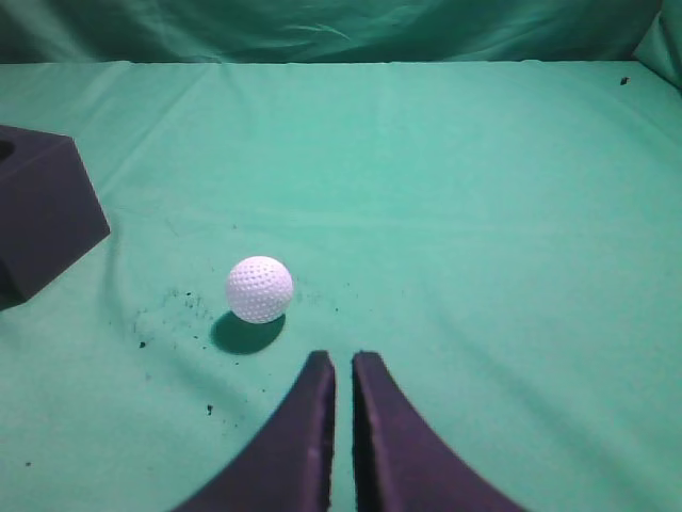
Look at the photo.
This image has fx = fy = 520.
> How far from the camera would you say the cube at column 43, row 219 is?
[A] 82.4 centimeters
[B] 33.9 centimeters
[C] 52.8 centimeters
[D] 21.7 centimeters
B
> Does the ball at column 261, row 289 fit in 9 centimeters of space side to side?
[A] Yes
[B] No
A
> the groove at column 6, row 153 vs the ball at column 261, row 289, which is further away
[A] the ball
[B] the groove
B
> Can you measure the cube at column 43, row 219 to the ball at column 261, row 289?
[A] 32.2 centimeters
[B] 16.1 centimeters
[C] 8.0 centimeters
B
